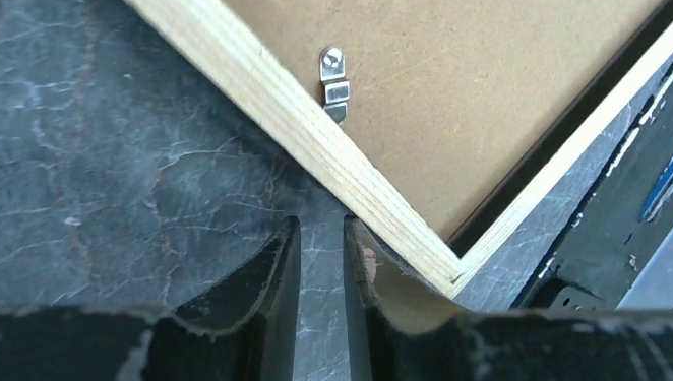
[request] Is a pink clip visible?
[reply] No
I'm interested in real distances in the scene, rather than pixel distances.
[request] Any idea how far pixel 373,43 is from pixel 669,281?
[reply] 36 centimetres or so.
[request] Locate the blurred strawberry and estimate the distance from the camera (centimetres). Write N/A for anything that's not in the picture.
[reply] N/A
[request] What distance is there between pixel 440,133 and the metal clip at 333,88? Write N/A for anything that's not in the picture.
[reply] They're about 5 centimetres apart.
